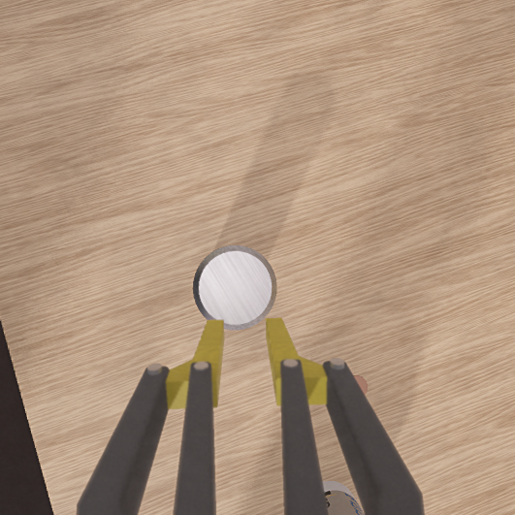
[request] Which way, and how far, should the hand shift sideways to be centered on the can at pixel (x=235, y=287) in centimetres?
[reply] 0.5 cm left
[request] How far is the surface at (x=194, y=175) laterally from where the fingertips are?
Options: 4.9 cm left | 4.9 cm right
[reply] 4.9 cm left
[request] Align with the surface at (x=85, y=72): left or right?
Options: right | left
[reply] left
